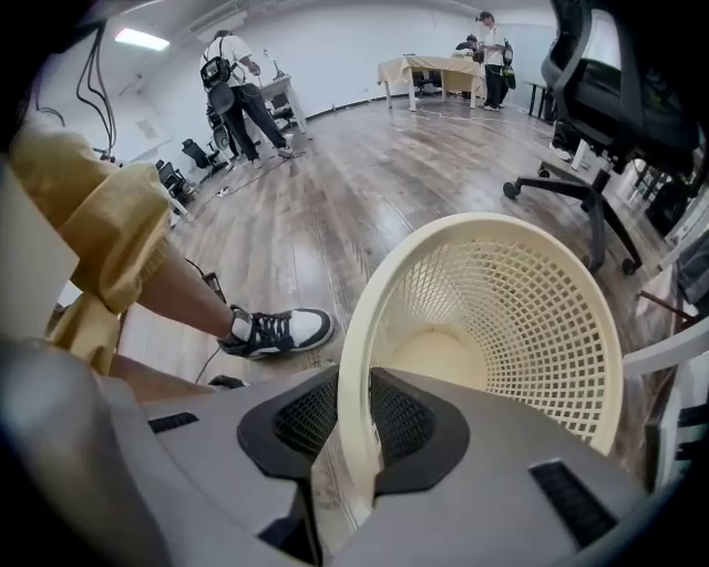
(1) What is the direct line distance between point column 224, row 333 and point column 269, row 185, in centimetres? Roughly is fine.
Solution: Point column 224, row 333 and point column 269, row 185 are 98 centimetres apart.
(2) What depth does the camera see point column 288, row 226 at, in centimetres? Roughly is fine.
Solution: In this image, the depth of point column 288, row 226 is roughly 63 centimetres.
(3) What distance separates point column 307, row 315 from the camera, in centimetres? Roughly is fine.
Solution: Measured from the camera, point column 307, row 315 is 39 centimetres away.
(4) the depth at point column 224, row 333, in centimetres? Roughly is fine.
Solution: The distance between the lens and point column 224, row 333 is 32 centimetres.
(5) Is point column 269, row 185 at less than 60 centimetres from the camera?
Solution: no
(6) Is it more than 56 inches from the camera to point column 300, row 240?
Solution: no
